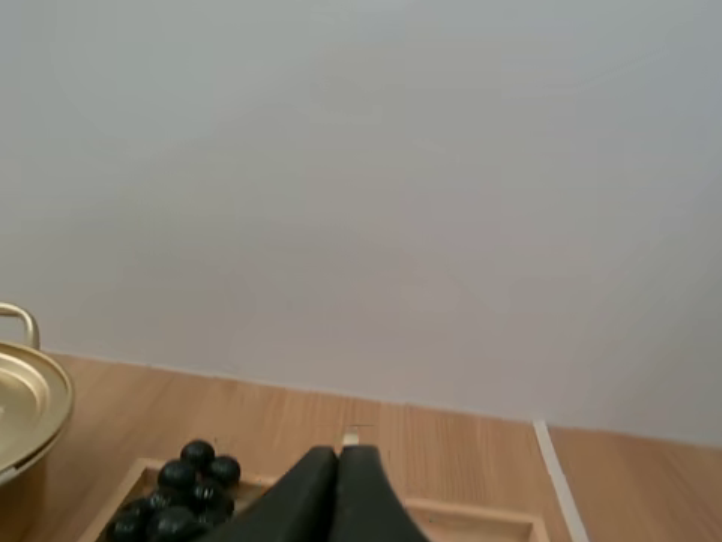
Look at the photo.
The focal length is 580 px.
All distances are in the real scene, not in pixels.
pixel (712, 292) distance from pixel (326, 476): 18.1 inches.
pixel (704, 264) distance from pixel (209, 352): 16.6 inches.
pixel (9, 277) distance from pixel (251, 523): 20.1 inches.
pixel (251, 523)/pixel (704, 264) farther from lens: Pixel (704, 264).
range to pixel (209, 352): 20.3 inches.
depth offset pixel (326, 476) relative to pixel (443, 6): -12.1 inches.
